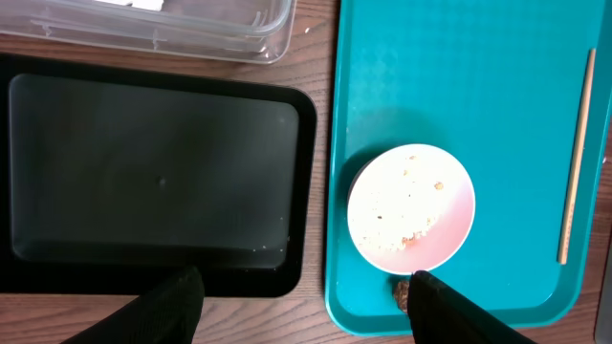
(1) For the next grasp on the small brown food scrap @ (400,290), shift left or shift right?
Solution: Right.
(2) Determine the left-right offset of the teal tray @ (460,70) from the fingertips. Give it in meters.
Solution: 0.156 m to the right.
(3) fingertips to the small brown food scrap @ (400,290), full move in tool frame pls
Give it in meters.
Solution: 0.097 m to the right, 0.180 m down, 0.165 m forward.
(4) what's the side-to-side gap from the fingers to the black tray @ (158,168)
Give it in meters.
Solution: 0.136 m to the left.
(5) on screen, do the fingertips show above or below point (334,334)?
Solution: Above.
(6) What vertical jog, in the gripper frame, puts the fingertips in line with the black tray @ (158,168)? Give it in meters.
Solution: 0.049 m down.
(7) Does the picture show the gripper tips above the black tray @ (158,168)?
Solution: No.
